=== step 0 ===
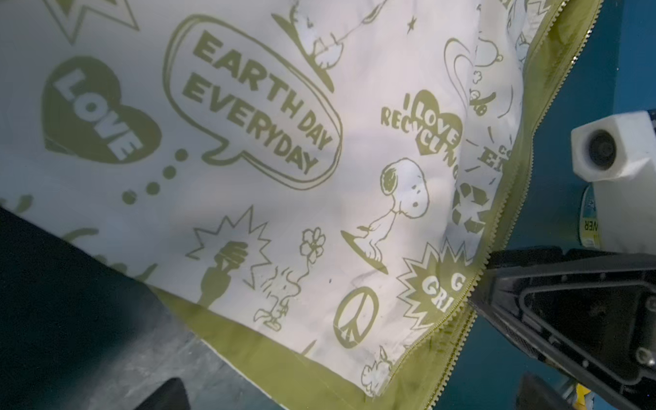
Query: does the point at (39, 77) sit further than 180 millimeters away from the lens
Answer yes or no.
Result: no
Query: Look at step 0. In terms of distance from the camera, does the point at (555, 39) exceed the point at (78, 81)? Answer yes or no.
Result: yes
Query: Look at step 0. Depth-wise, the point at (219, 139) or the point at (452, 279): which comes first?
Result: point at (219, 139)
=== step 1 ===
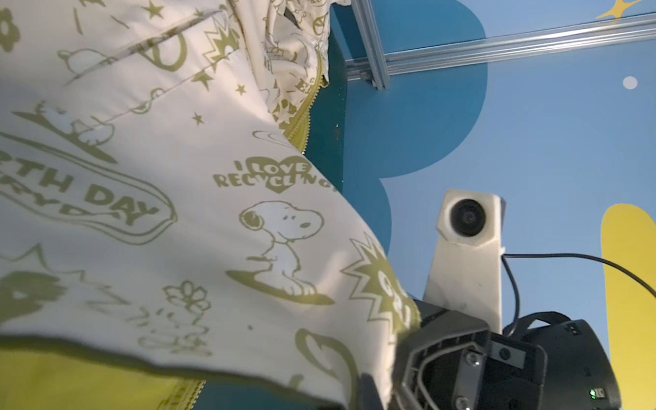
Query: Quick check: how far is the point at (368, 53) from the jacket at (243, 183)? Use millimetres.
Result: 593
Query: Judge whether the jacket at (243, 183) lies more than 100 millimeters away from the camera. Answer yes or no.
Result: yes
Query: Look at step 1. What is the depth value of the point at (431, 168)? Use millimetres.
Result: 707
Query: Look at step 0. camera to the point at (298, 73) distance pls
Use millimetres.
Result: 111
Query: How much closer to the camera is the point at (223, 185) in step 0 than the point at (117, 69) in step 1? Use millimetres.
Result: 66
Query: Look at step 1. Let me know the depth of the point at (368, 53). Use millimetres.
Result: 670
